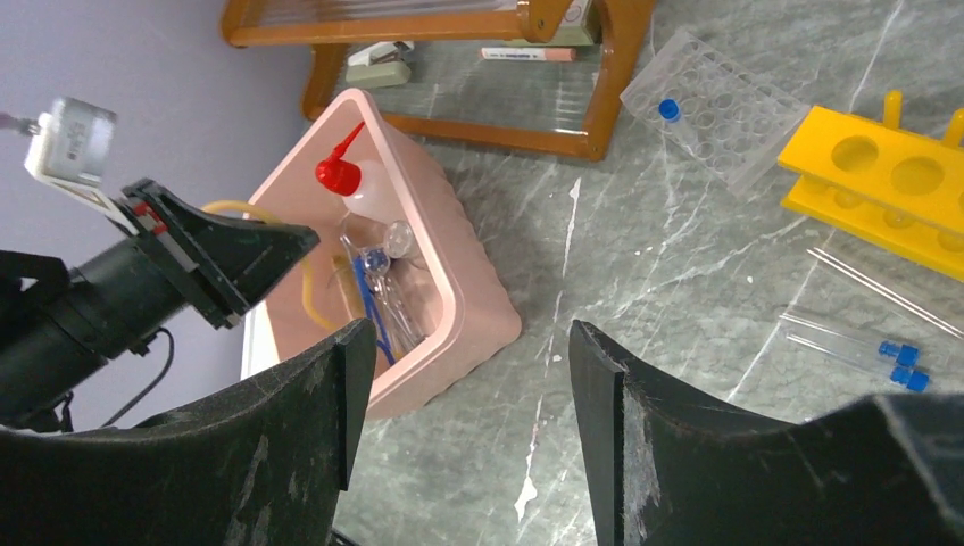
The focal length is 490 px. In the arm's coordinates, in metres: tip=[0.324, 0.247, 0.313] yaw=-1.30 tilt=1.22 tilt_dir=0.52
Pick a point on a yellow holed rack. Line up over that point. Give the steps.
Yellow holed rack: at (878, 187)
Spot straight below the gripper: (698, 379)
Error right in the image ≈ 0.127 m
Error up in the image ≈ 0.096 m
Image right, in the arm's axes = (cos(yaw), sin(yaw)) = (cos(-1.30), sin(-1.30)) = (0.267, -0.964)
Image up, in the arm's axes = (-sin(yaw), cos(yaw)) = (0.964, 0.267)
Move = error right × image right + error up × image up = 0.127 × (0.267, -0.964) + 0.096 × (0.964, 0.267) = (0.126, -0.097) m
New position = tip + move = (0.324, 0.247) + (0.126, -0.097) = (0.450, 0.150) m
Length of the move = √(0.126² + (-0.097)²) = 0.159 m
Lined up to begin with (within 0.02 m)? 0.159 ≥ 0.02, so no
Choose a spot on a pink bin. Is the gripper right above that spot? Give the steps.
Pink bin: at (463, 312)
Spot straight below the gripper: (698, 379)
Error right in the image ≈ -0.129 m
Error up in the image ≈ 0.045 m
Image right, in the arm's axes = (cos(yaw), sin(yaw)) = (cos(-1.30), sin(-1.30)) = (0.267, -0.964)
Image up, in the arm's axes = (-sin(yaw), cos(yaw)) = (0.964, 0.267)
Move = error right × image right + error up × image up = -0.129 × (0.267, -0.964) + 0.045 × (0.964, 0.267) = (0.009, 0.136) m
New position = tip + move = (0.324, 0.247) + (0.009, 0.136) = (0.333, 0.383) m
Length of the move = √(0.009² + 0.136²) = 0.136 m
Lined up (within 0.02 m)? 0.136 ≥ 0.02, so no
